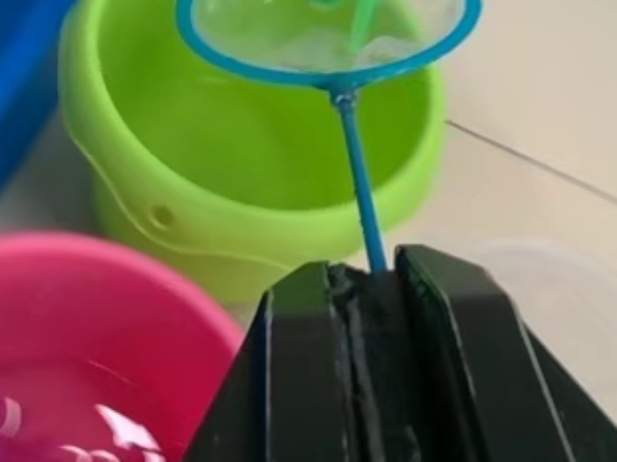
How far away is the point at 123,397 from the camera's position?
0.775ft

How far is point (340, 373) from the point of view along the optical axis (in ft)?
0.219

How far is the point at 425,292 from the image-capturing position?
3.01 inches

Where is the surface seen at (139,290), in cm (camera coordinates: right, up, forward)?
(-4.4, -1.6, 20.5)

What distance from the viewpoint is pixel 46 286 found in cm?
20.2

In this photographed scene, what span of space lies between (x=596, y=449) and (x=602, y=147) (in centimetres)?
34.5

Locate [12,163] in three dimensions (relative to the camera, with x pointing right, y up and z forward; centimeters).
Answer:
(-10.2, 2.3, 26.7)

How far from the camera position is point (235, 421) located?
6.5 cm

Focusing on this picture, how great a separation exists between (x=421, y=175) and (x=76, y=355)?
0.116m

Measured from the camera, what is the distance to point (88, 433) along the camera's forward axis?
232 millimetres

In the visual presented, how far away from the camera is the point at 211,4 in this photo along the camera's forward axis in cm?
20.2

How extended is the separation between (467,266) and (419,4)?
5.79 inches

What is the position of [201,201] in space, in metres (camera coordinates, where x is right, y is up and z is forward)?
(-0.029, 0.008, 0.213)

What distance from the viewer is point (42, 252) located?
194 millimetres

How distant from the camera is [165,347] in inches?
8.57
